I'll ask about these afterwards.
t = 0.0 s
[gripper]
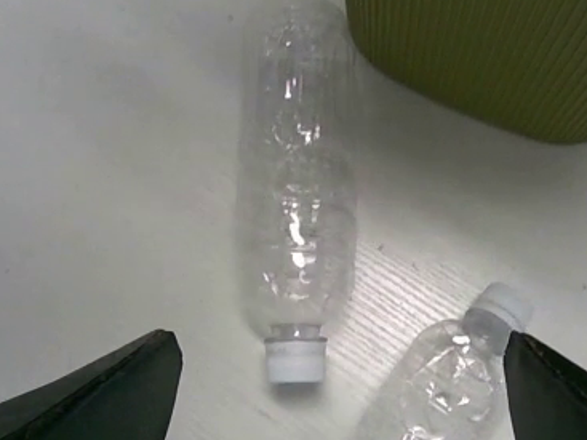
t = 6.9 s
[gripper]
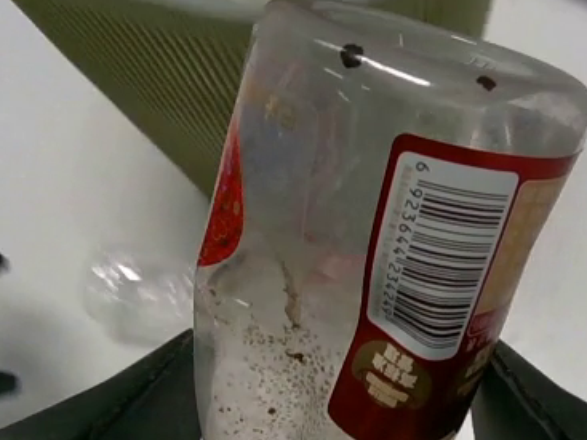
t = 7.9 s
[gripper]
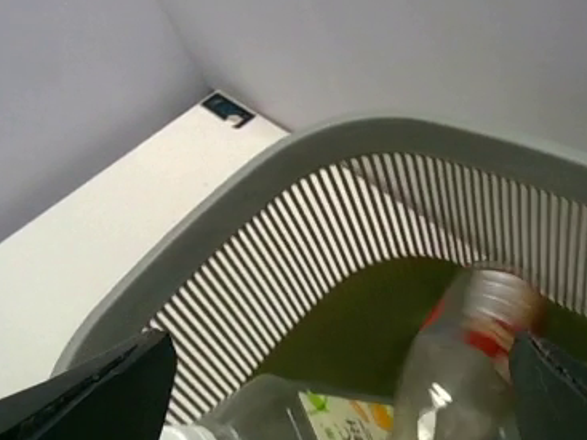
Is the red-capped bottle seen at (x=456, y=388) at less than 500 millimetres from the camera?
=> Yes.
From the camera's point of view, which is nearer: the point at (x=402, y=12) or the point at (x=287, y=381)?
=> The point at (x=287, y=381).
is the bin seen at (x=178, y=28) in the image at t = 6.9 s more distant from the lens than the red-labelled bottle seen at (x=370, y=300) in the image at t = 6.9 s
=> Yes.
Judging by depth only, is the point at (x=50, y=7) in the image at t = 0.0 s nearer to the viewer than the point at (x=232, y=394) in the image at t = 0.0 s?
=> No.
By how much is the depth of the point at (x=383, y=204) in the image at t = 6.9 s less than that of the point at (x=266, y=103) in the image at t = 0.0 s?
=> 307 millimetres.
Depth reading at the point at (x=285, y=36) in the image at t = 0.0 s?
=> ~413 millimetres.
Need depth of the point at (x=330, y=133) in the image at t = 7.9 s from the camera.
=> ~337 millimetres.
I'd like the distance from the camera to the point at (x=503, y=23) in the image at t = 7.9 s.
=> ~413 millimetres.
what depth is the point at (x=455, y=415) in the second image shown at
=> ~110 millimetres.
